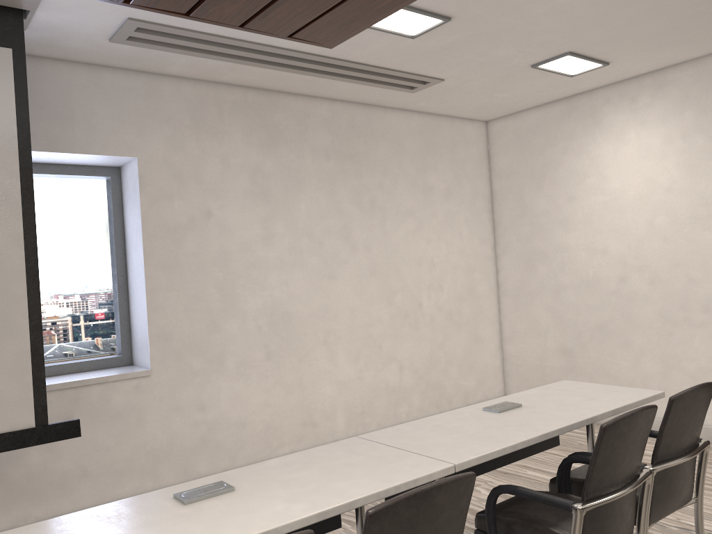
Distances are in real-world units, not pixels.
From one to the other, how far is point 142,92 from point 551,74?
3.08 m

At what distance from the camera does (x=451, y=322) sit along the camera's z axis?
587 centimetres

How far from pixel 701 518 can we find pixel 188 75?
13.0 ft

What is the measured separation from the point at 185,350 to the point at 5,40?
215 cm

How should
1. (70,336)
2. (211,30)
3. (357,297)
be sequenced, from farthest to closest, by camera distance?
(357,297)
(70,336)
(211,30)

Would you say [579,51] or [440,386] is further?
[440,386]

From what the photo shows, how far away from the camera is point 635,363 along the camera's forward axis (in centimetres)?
517

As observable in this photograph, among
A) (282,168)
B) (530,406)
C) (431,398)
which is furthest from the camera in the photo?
(431,398)

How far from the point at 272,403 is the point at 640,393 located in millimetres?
2623

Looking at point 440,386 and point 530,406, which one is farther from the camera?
point 440,386

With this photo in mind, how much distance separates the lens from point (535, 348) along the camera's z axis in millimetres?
5968

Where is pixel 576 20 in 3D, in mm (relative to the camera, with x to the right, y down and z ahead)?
(1348, -1511, 3776)

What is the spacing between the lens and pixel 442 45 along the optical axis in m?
4.06

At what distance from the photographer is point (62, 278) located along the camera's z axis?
4203mm

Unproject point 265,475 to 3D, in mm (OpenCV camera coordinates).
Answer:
(-321, 736, 2181)

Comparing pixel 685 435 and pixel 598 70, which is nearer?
pixel 685 435

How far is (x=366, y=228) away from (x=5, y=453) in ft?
10.1

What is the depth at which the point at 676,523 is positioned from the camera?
3.35 meters

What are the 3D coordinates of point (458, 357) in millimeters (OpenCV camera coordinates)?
(982, 860, 5904)

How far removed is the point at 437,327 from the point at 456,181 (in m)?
1.43

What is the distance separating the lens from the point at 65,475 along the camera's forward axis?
3.77m

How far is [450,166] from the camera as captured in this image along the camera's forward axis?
5958 mm

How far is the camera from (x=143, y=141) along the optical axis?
4159mm
